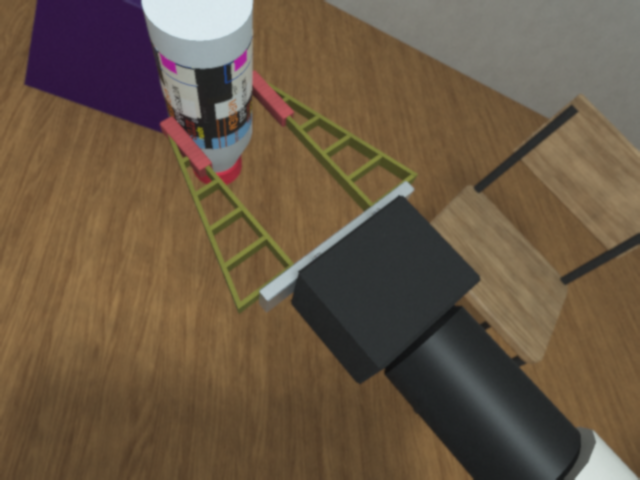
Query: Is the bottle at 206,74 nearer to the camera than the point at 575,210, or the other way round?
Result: bottle at 206,74
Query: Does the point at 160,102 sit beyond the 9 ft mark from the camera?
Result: No
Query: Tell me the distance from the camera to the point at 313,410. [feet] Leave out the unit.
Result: 4.6
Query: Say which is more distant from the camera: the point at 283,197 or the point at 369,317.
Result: point at 283,197
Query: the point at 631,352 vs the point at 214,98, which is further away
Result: point at 631,352
